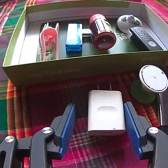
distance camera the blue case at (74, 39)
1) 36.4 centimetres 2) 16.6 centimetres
2)
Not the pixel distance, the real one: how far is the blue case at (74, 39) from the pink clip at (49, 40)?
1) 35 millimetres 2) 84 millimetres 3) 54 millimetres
1)
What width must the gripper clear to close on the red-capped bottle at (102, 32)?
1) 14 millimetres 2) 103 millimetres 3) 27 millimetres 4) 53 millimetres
3)
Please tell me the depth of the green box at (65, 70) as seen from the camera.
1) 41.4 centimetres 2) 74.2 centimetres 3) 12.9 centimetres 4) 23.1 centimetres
3)
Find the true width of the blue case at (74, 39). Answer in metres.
0.020 metres
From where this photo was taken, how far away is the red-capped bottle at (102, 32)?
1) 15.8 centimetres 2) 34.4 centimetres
1)
